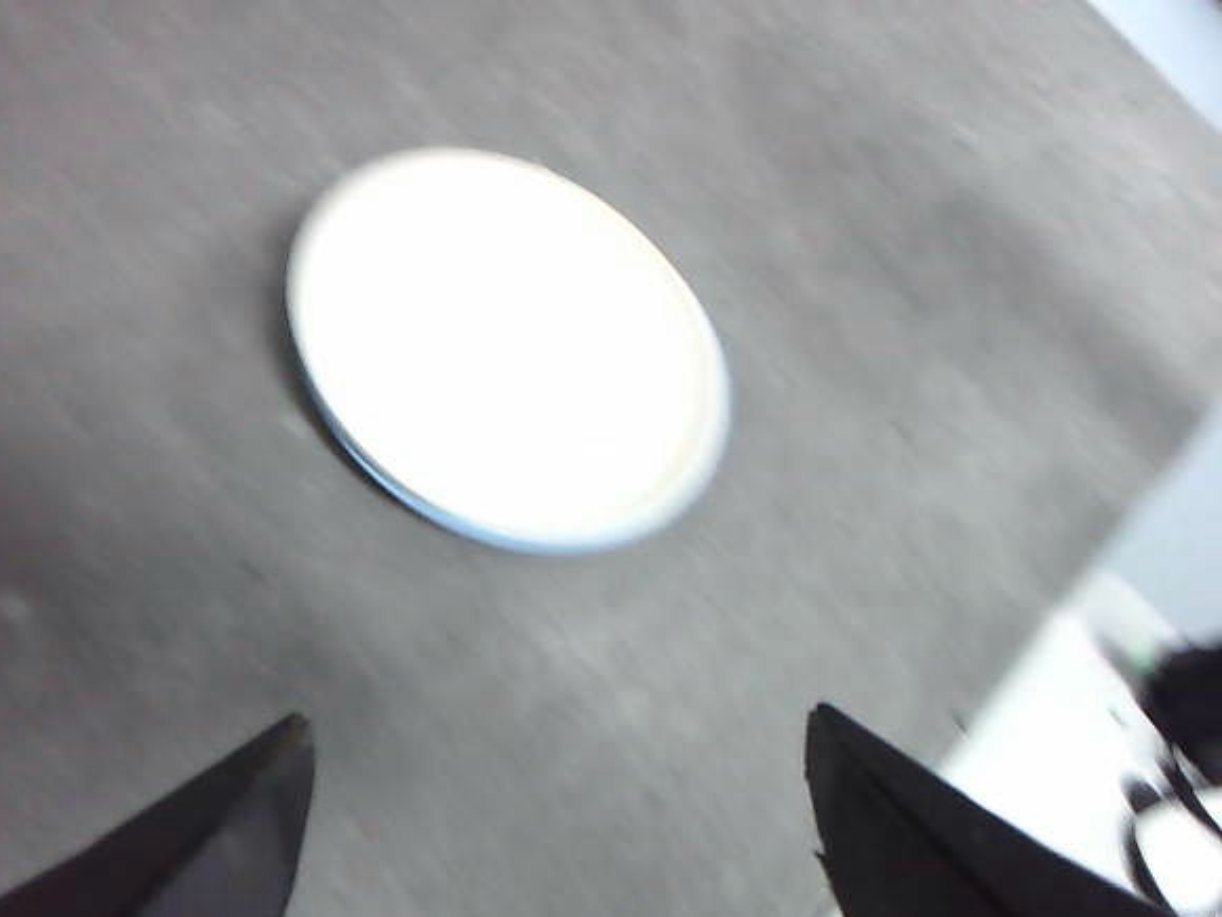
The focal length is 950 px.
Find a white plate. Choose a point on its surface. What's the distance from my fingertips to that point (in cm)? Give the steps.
Where the fingertips would meet: pixel (571, 737), depth ≈ 12.3 cm
White plate: pixel (513, 359), depth ≈ 45.9 cm
Ahead = object depth − fingertip depth = 45.9 − 12.3 = 33.6 cm
Right of the fingertips ≈ -2.5 cm
Down from the fingertips ≈ -10.1 cm
Distance = √(ahead² + right² + down²) = √(33.6² + (-2.5)² + (-10.1)²) = 35.2 cm
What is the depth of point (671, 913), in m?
0.376
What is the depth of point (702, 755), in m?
0.409
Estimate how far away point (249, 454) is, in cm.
39.7
